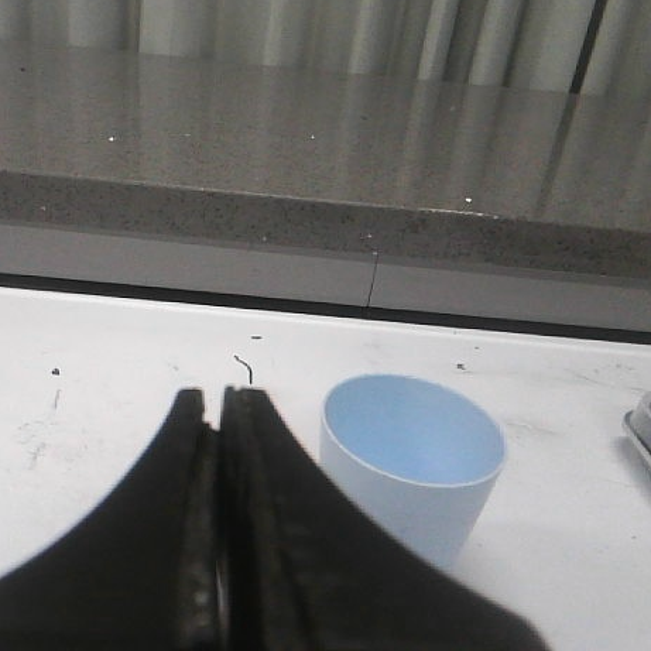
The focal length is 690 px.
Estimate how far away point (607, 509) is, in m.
0.37
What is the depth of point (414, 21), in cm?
105.3
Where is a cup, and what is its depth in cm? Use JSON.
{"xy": [411, 449], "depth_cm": 32.5}
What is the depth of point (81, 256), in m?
0.54
